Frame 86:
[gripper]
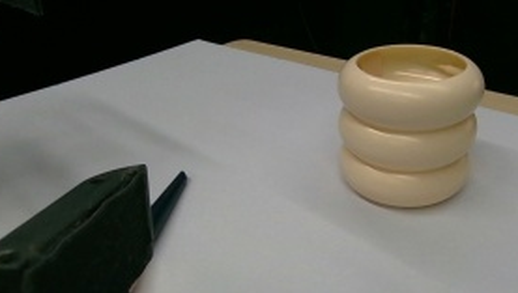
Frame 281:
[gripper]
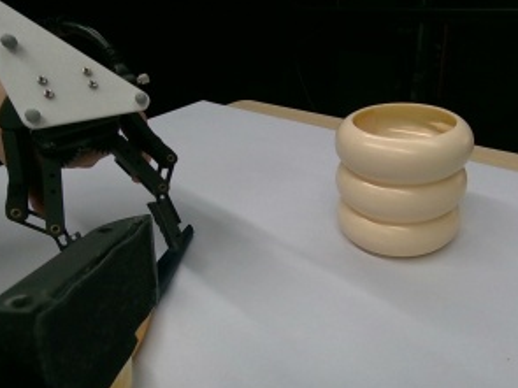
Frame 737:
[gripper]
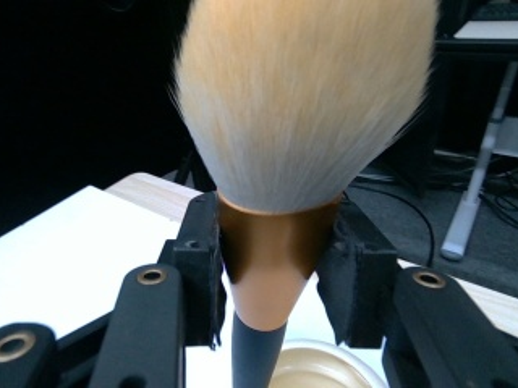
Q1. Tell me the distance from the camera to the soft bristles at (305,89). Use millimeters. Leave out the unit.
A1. 59

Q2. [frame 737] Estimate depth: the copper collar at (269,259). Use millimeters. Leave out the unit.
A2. 88

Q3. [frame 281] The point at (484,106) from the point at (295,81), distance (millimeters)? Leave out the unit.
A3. 764

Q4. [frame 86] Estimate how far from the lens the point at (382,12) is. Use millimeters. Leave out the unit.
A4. 1424

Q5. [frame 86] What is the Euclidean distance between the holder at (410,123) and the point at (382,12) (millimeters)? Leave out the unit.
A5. 1312

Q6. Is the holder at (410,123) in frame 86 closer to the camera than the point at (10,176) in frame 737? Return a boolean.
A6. True

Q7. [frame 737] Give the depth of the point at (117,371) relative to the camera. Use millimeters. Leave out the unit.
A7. 45

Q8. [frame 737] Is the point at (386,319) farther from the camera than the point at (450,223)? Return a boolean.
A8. False

